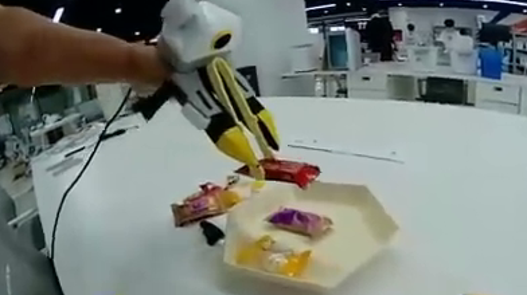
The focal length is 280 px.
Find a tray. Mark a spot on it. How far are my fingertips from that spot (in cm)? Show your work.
Where the fingertips would meet: at (317, 291), depth ≈ 12.8 cm
Tray: at (359, 240), depth ≈ 33.4 cm
Forward = object depth − fingertip depth = 33.4 − 12.8 = 20.6 cm
Right of the fingertips ≈ 6.9 cm
Down from the fingertips ≈ 2.4 cm
Distance = √(forward² + right² + down²) = √(20.6² + 6.9² + 2.4²) = 21.9 cm
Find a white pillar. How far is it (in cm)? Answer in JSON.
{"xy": [258, 19], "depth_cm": 278.7}
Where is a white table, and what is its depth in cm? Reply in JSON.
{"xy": [433, 294], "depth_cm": 24.2}
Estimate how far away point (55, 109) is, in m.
4.35
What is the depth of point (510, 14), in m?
4.39
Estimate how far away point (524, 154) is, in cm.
49.4
